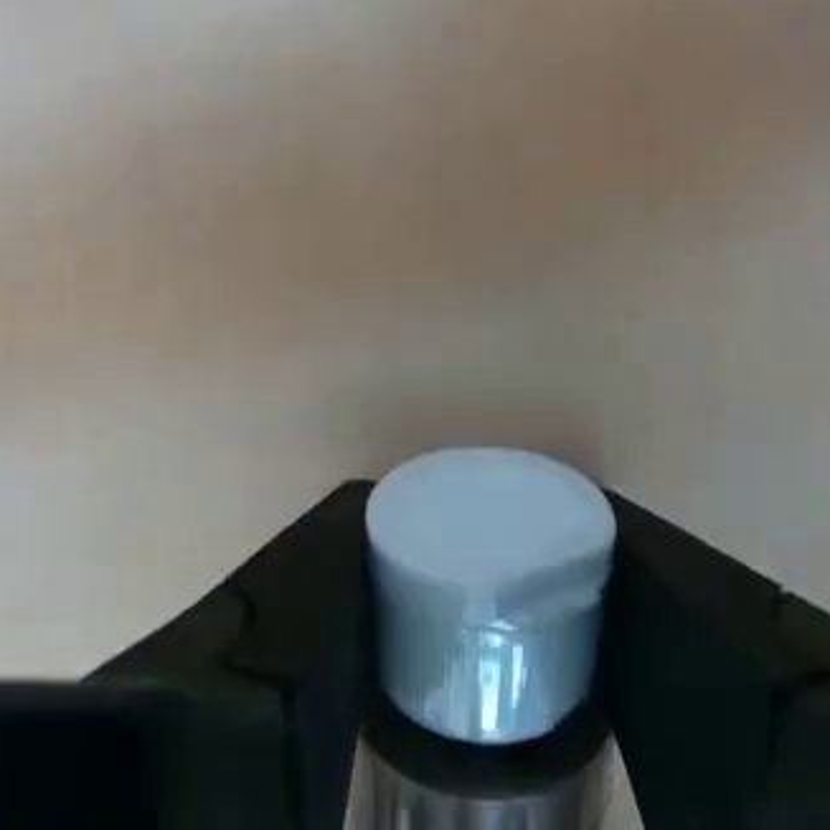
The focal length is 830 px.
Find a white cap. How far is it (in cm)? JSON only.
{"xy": [488, 516], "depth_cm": 8.7}
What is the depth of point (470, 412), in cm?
11.0
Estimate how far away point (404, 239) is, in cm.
10.2
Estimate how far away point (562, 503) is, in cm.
9.0
